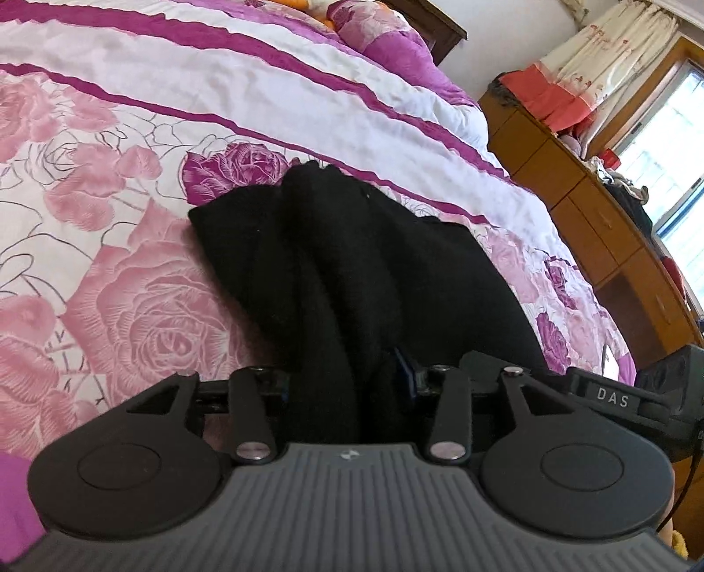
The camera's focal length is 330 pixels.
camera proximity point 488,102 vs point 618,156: Point 618,156
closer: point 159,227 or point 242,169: Point 159,227
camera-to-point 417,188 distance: 39.0 centimetres
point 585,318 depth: 51.9 centimetres
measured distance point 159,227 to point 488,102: 258.5 centimetres
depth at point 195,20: 43.5 centimetres
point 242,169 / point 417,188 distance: 22.7 centimetres
